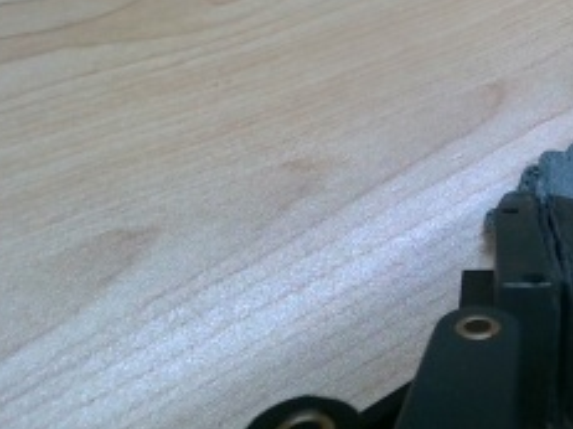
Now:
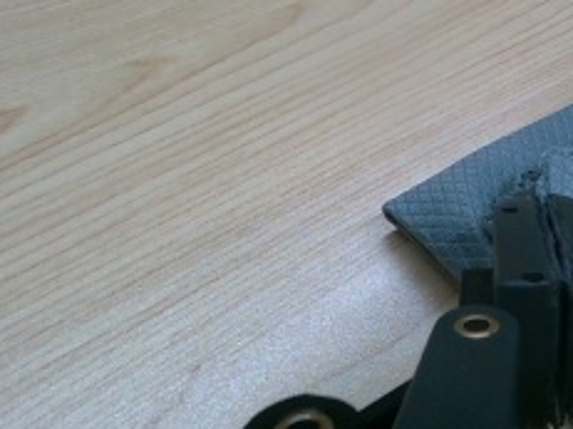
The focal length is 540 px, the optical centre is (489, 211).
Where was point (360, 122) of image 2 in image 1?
out of view
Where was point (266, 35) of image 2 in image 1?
[460, 134]
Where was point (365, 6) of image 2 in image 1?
out of view
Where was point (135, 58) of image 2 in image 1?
[294, 156]
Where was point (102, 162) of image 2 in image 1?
[251, 333]
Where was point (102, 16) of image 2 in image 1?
[254, 81]
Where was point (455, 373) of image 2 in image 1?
on the gripper
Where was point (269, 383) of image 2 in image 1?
out of view
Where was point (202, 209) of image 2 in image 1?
out of view
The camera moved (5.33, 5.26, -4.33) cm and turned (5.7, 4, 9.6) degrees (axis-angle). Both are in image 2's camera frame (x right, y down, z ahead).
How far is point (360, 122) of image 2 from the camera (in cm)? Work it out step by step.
Same point in image 1: out of view, so can't triangulate
Depth ≈ 15.7 cm
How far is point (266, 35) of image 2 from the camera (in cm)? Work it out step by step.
Same point in image 1: (460, 134)
Lens distortion: small
With the camera's turn undone = (460, 134) rotated by (-5.7, -4, -9.6) degrees = (415, 197)
Parallax in y = 197 - 35 = 162 px
Pixels from centre = 197 - 211 = -14 px
Depth = (focal length × move down - pixels from centre × move ahead) / parallax = (540 × 5.26 - (-14) × (-4.33)) / 162 = (2840.4 - 60.62) / 162 = 2779.78 / 162 = 17.2 cm
